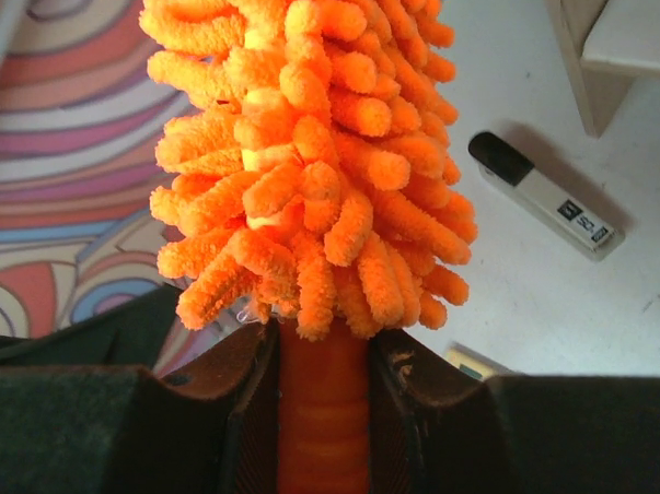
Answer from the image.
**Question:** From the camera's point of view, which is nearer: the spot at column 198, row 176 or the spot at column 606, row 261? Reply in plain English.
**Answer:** The spot at column 198, row 176.

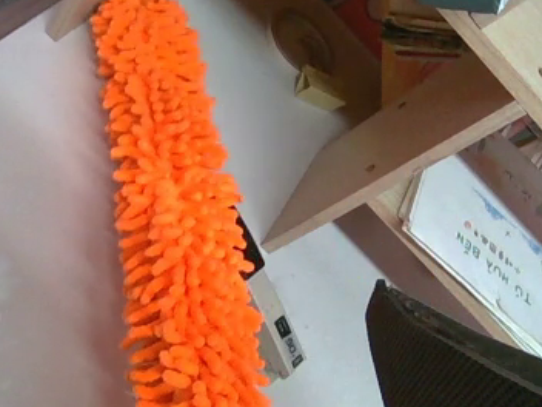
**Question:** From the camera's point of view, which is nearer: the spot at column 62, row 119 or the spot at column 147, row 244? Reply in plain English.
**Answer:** The spot at column 147, row 244.

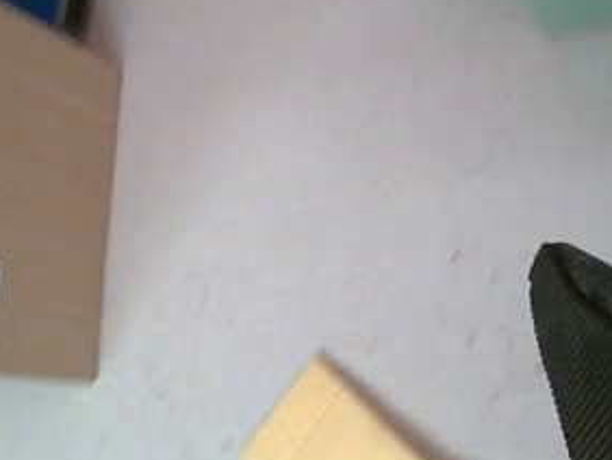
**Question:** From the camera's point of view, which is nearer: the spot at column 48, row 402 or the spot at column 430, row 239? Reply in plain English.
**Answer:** The spot at column 430, row 239.

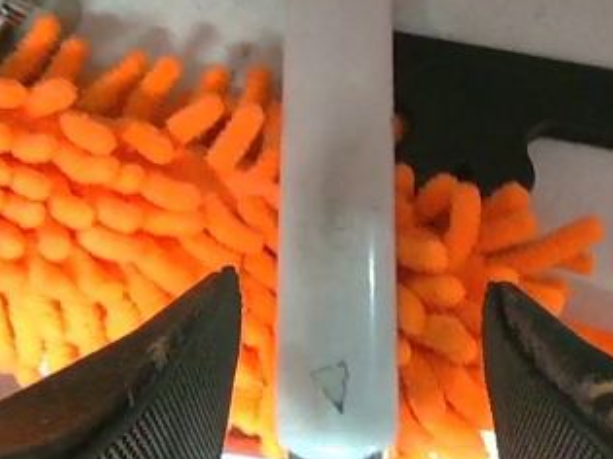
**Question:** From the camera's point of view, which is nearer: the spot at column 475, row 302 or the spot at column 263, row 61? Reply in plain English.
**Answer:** The spot at column 475, row 302.

